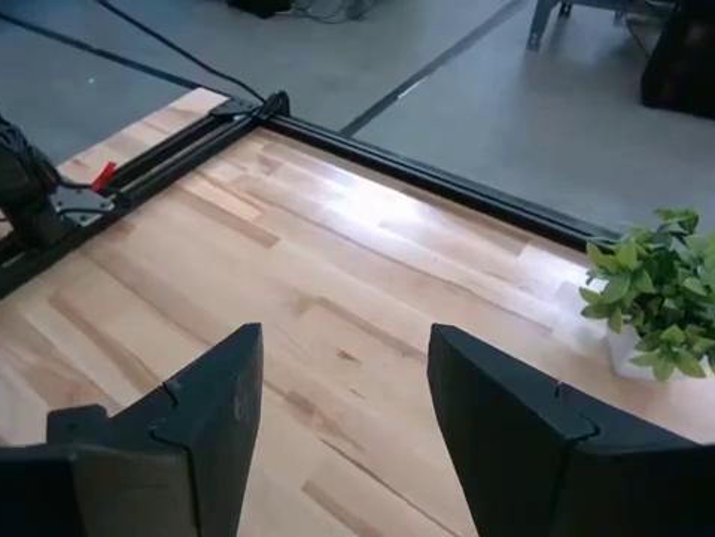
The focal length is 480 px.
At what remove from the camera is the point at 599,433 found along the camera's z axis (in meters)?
0.065

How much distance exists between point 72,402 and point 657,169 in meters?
2.412

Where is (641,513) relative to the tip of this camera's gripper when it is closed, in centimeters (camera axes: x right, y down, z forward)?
(3.0, 0.7, -5.7)

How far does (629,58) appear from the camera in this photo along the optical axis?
288.8cm

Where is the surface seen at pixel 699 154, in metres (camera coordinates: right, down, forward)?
(1.488, -0.499, 2.274)

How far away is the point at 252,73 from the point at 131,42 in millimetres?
985

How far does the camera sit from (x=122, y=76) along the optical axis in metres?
2.716

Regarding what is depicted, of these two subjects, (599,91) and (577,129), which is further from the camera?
(599,91)

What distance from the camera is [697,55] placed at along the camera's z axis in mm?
2344

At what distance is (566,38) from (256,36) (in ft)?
6.347

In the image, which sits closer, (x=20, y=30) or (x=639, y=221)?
(x=639, y=221)

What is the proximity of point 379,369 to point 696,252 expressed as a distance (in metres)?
0.267

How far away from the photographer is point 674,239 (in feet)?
1.350

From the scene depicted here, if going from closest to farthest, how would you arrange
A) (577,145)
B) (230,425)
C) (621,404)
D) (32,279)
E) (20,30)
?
(230,425) → (621,404) → (32,279) → (577,145) → (20,30)

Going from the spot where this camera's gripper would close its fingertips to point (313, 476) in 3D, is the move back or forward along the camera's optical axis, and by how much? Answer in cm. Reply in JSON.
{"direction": "forward", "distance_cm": 29.3}

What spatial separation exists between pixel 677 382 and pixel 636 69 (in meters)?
2.891

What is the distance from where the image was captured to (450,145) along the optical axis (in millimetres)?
2305

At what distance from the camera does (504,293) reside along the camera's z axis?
0.545 meters

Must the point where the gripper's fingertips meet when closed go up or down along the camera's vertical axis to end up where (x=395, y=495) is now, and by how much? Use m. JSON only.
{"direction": "down", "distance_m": 0.164}

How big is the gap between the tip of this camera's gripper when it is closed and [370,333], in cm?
39.7

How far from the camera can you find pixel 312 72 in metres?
2.782

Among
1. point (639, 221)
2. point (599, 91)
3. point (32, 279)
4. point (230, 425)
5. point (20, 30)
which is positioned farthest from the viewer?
point (20, 30)

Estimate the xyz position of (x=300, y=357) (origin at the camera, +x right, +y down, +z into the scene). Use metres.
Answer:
(-0.058, 0.088, 0.481)

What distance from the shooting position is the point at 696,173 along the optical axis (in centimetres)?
218.2

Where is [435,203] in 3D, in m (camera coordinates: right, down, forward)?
(0.099, -0.084, 0.646)

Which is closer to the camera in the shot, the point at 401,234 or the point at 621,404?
the point at 621,404

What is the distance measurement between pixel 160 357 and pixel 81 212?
24.2 cm
